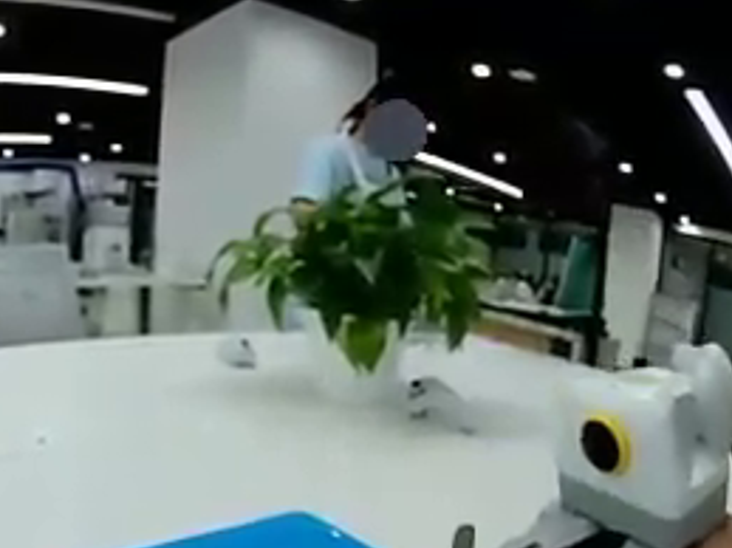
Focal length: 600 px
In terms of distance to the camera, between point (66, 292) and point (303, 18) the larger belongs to point (303, 18).
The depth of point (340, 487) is fifty-three centimetres.
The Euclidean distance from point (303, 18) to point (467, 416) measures three hundred thirty-six centimetres.
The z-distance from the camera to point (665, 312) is five hundred forty-six centimetres.
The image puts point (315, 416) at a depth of seventy-six centimetres.
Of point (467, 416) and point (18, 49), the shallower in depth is point (467, 416).
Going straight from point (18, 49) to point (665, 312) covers six hundred eighteen centimetres.
